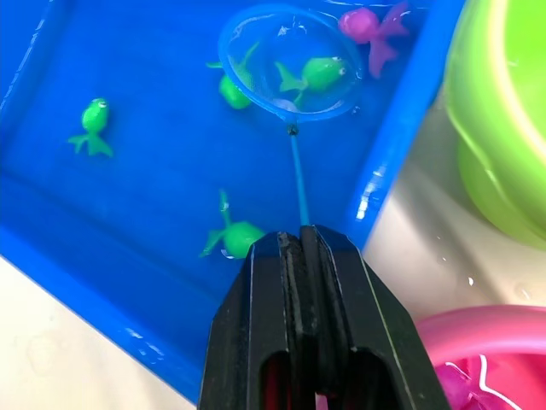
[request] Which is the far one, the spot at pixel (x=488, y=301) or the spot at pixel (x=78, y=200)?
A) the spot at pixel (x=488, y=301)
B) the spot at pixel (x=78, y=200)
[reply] B) the spot at pixel (x=78, y=200)
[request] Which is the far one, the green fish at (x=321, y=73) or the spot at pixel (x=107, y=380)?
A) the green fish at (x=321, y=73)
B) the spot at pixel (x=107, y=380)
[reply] B) the spot at pixel (x=107, y=380)
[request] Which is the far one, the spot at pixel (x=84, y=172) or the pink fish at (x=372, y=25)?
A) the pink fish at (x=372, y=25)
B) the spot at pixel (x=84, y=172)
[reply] B) the spot at pixel (x=84, y=172)
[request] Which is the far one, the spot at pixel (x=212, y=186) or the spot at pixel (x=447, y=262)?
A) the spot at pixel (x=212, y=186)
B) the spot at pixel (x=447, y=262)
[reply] A) the spot at pixel (x=212, y=186)
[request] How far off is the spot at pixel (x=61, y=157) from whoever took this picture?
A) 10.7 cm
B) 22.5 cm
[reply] B) 22.5 cm
